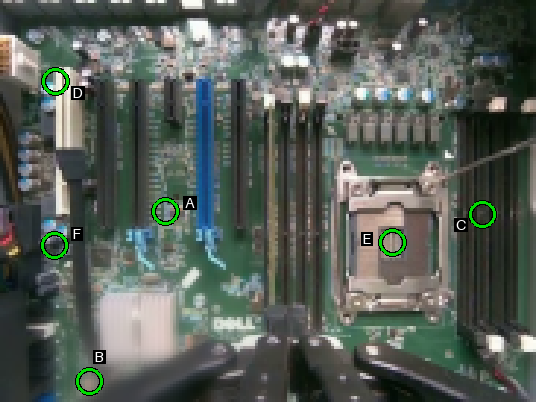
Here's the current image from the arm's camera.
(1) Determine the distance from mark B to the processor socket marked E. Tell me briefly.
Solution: About 8.3 inches apart.
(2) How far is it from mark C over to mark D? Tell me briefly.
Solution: Best guess: 10.8 inches.
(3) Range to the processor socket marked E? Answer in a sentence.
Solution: The camera is 8.2 inches from the processor socket marked E.
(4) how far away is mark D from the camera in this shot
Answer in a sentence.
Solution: It's roughly 7.5 inches from the lens.
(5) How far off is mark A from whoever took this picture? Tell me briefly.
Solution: Maybe 8.2 inches.
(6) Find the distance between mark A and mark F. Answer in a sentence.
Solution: They're about 2.9 inches apart.
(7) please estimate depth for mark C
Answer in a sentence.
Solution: The depth is 8.2 inches.
